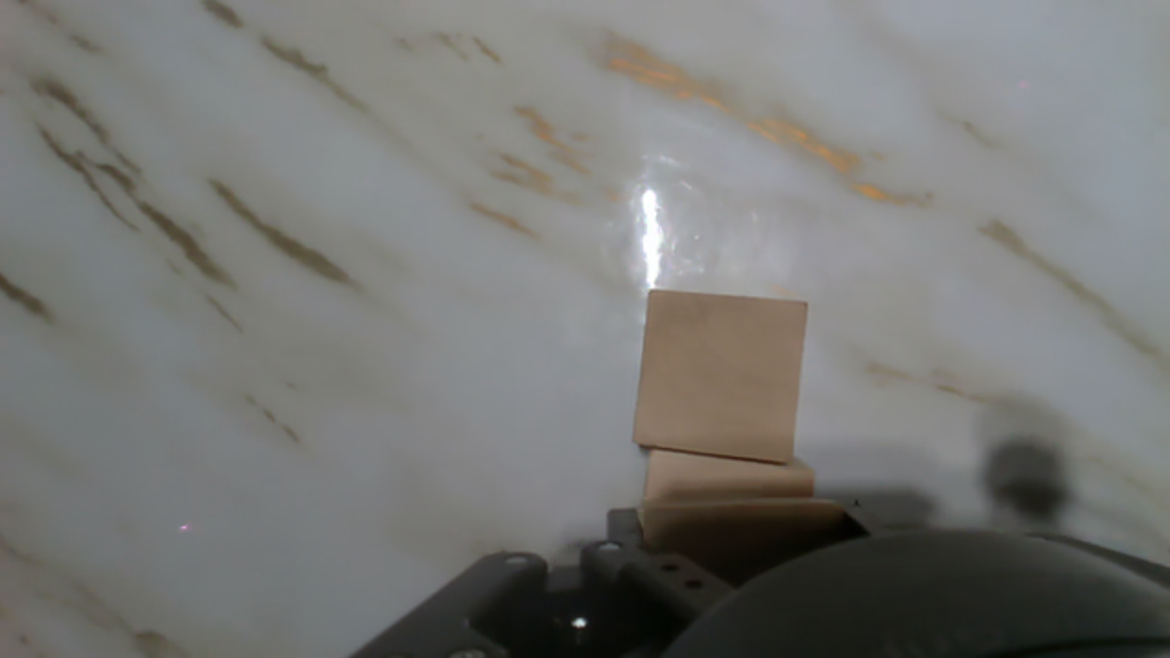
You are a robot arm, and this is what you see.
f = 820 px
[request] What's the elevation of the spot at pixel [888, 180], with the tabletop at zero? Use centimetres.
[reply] It's 0.0 cm up.
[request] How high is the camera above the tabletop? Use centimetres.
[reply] The camera is at 30.2 cm.
